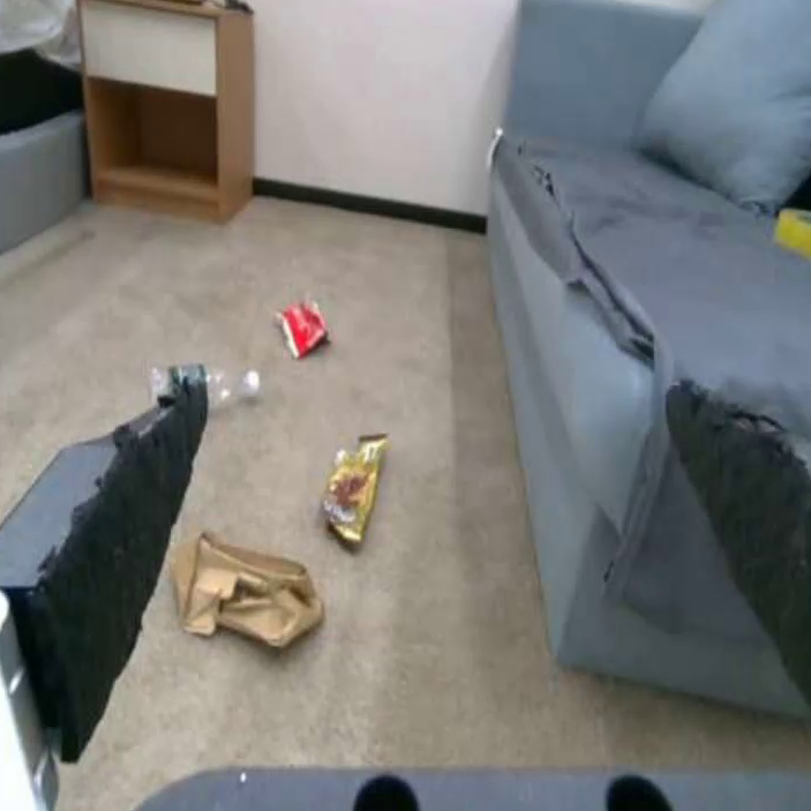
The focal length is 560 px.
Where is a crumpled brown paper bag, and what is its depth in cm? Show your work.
Pixel: (241, 587)
Endpoints: (172, 573), (318, 623)
Size in the image = √((318 − 172)² + (623 − 573)²) = 154 px
Actual size ≈ 17.7 cm
Distance from the camera = focal length × actual size / size in the image = 560 × 17.7 / 154 = 64.4 cm
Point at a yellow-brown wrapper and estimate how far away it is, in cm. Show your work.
Pixel: (354, 487)
Endpoints: (327, 482), (376, 492)
Size in the image = √((376 − 327)² + (492 − 482)²) = 50 px
Actual size ≈ 7.6 cm
Distance from the camera = focal length × actual size / size in the image = 560 × 7.6 / 50 = 85.1 cm
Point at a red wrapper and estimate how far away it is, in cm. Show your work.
Pixel: (303, 327)
Endpoints: (285, 337), (323, 318)
Size in the image = √((323 − 285)² + (337 − 318)²) = 42 px
Actual size ≈ 8.5 cm
Distance from the camera = focal length × actual size / size in the image = 560 × 8.5 / 42 = 113.3 cm
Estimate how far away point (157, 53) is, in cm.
155.1
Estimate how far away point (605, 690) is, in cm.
65.9
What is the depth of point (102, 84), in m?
1.66
